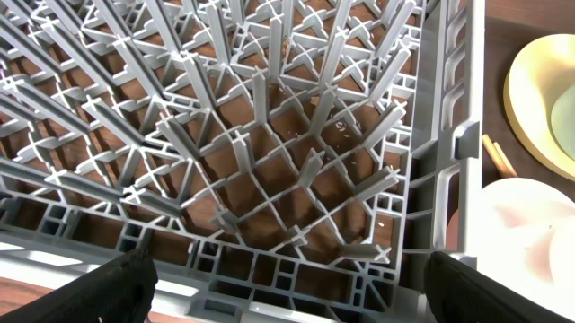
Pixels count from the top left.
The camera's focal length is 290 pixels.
Q1. Is the spot at (51,195) or the spot at (163,302) the nearer one?
A1. the spot at (163,302)

Q2. Check whether the distance from the camera to the spot at (64,112) exceeds 600 mm. Answer yes or no.
A2. no

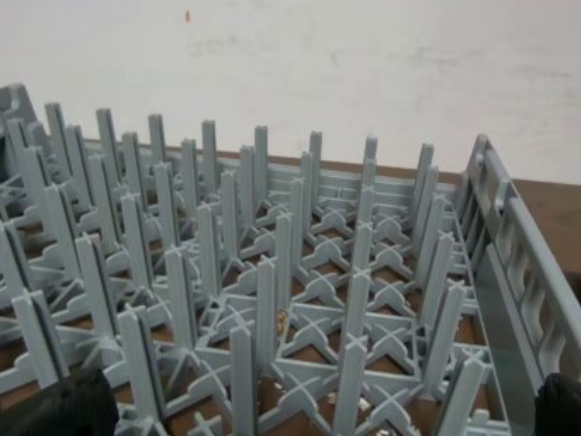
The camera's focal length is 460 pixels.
Q3. Check whether the distance from the camera to the spot at (31,13) exceeds 1300 mm. Answer yes or no.
A3. no

